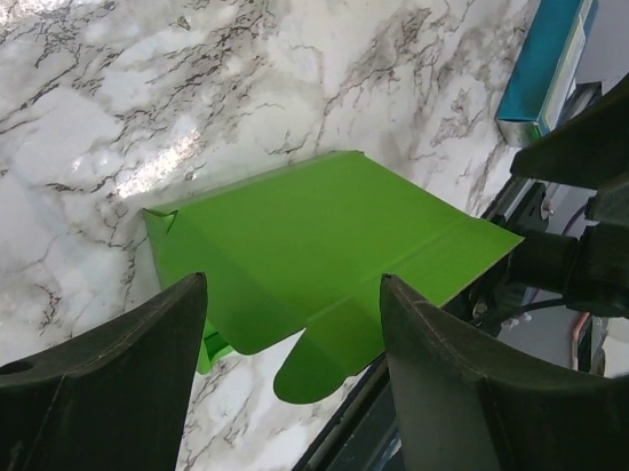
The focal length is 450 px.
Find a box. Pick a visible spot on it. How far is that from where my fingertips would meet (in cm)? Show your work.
Where the fingertips would meet: pixel (291, 282), depth ≈ 14.9 cm
Box: pixel (530, 109), depth ≈ 42.1 cm
Forward = object depth - fingertip depth = 42.1 - 14.9 = 27.2 cm
Right of the fingertips ≈ 21.4 cm
Down from the fingertips ≈ -12.9 cm
Distance = √(forward² + right² + down²) = √(27.2² + 21.4² + (-12.9)²) = 36.9 cm
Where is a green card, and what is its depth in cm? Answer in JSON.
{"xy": [293, 244], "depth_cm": 18.3}
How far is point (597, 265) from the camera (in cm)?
40.6
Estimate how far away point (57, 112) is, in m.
0.17
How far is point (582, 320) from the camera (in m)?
0.76
